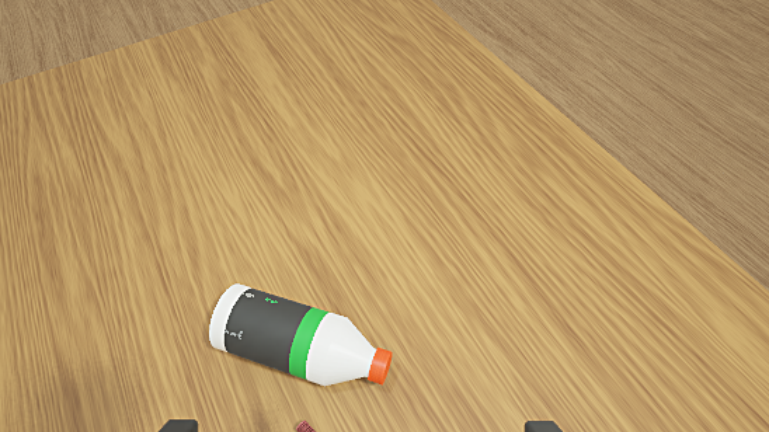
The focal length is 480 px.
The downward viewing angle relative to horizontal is 52°.
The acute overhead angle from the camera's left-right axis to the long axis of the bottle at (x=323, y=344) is 18°.
